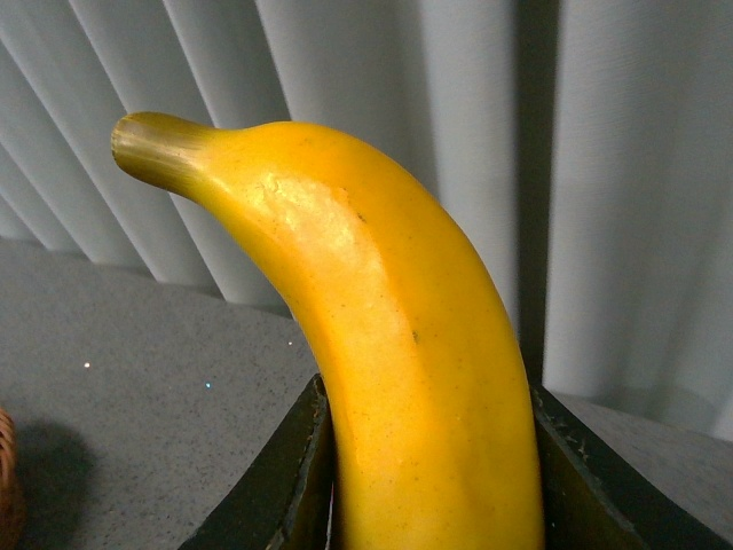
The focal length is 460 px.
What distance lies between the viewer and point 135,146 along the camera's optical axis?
0.097m

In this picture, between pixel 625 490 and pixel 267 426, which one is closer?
pixel 625 490

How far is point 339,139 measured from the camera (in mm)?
90

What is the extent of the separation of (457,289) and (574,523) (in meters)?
0.037

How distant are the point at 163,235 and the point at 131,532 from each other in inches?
11.96

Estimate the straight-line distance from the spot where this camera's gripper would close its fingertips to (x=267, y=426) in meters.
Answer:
0.277

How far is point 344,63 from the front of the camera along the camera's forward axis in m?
0.260

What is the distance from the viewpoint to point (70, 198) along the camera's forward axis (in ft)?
1.756

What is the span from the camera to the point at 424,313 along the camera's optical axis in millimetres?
72

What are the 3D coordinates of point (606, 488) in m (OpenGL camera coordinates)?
(0.034, -0.030, -0.064)

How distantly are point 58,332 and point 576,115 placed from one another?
533 millimetres

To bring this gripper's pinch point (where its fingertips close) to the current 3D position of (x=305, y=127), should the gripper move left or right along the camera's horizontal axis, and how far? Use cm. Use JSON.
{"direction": "left", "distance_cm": 2.0}

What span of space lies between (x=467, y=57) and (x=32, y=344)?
0.518m

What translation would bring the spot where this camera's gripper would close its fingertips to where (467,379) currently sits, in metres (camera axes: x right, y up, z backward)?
(0.008, 0.007, 0.030)

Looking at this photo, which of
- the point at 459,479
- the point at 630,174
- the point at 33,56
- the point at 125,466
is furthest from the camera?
the point at 33,56

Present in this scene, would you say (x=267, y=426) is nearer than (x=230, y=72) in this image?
No

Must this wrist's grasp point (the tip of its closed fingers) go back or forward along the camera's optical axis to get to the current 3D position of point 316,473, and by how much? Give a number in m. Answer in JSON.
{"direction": "back", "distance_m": 0.028}

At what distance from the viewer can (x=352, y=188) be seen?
80 millimetres

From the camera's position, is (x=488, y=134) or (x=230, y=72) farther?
(x=230, y=72)

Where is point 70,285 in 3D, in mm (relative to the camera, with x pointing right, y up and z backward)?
(-366, -7, -558)

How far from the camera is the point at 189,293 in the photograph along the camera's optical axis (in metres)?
0.496

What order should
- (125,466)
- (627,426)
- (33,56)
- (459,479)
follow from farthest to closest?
1. (33,56)
2. (125,466)
3. (627,426)
4. (459,479)

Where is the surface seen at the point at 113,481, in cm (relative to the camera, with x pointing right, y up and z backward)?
(-19.0, -15.1, -33.9)

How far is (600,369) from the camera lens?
1.041 ft

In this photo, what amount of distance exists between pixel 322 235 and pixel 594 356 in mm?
292

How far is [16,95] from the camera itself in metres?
0.446

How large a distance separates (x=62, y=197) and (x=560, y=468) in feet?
2.048
